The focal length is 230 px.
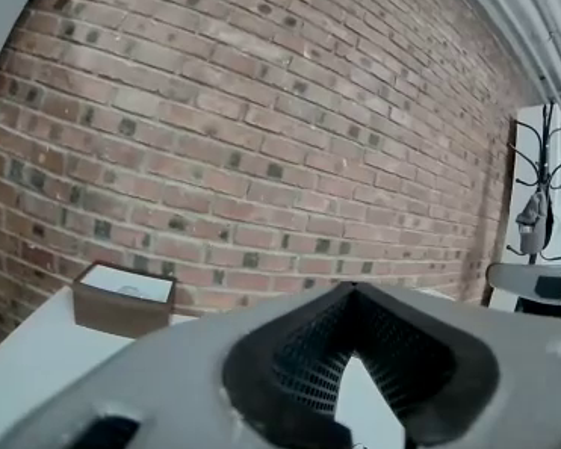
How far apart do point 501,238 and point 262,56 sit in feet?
5.207

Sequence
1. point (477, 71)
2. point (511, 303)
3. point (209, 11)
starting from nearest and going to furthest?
point (209, 11)
point (477, 71)
point (511, 303)

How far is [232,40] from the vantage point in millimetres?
477

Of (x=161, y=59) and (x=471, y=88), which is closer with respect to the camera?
(x=161, y=59)

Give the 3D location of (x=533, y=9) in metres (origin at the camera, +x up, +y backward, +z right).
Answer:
(1.225, -0.400, 1.404)

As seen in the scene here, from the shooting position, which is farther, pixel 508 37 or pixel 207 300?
pixel 508 37

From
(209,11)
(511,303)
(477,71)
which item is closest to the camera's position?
(209,11)

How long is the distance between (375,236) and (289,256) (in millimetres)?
293

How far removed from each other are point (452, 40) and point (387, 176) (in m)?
0.807

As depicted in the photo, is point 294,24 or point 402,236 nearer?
point 294,24

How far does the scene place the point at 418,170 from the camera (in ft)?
2.324

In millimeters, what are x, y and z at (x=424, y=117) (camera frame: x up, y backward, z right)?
(393, -670, 523)

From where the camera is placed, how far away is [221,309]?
0.628 meters

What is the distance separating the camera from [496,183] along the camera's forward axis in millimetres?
894

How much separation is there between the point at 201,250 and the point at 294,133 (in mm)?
372

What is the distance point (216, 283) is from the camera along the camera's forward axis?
612 millimetres

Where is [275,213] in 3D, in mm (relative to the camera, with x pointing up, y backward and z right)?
(27, -610, -12)

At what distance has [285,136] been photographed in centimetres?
57.0

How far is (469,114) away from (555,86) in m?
1.589

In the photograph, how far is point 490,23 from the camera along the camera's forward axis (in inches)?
26.28

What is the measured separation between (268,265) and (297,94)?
0.463 metres

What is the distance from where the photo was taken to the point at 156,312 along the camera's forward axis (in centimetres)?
46.1

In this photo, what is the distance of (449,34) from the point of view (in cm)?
61.5
